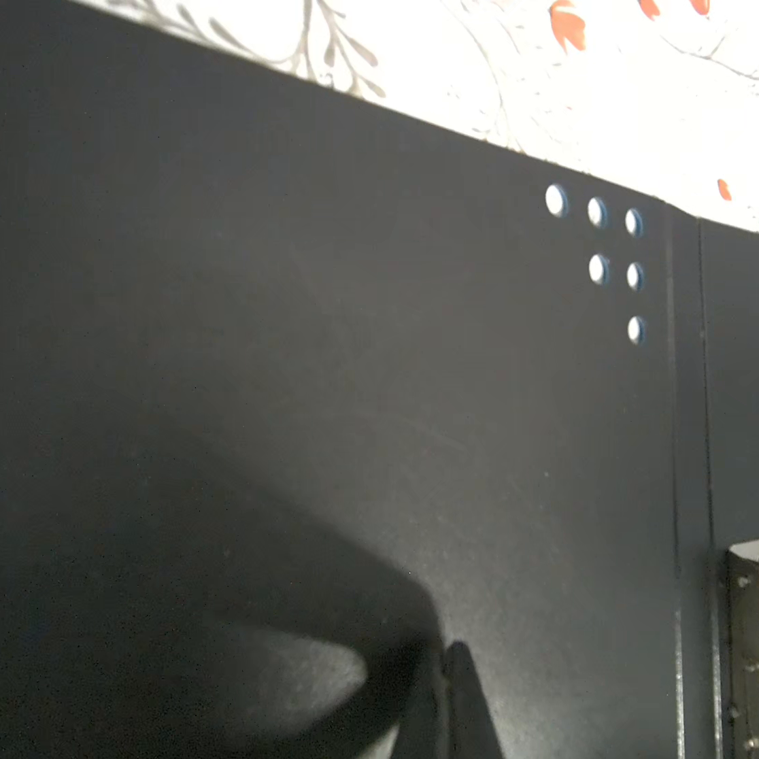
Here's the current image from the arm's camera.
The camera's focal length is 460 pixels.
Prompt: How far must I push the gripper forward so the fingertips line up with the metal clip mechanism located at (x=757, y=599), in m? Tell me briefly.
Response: 0.044 m.

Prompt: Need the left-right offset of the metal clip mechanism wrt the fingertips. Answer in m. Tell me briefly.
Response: 0.103 m to the right, roughly.

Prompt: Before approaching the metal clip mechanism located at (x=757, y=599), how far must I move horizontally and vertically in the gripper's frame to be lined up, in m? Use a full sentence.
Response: Move the gripper 0.103 m to the right and 0.030 m down.

